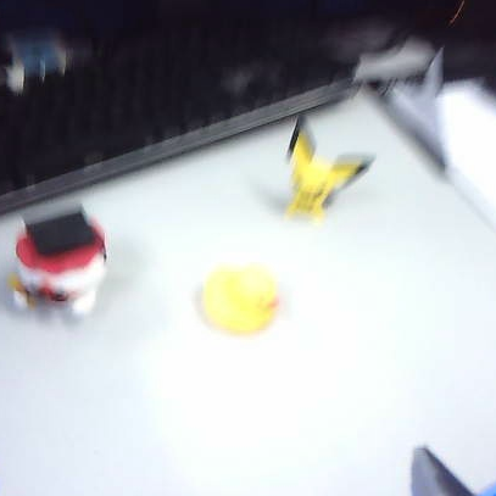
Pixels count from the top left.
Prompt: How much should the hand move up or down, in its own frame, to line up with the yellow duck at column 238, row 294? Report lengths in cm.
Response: It's 11.7 centimeters down in the gripper's frame.

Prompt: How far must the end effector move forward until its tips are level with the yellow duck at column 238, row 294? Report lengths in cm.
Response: 21.4 centimeters from the fingertips.

